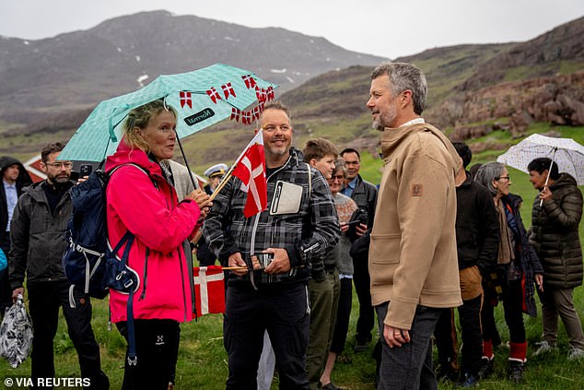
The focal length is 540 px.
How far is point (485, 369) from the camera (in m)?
6.07
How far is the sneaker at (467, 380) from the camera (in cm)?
565.2
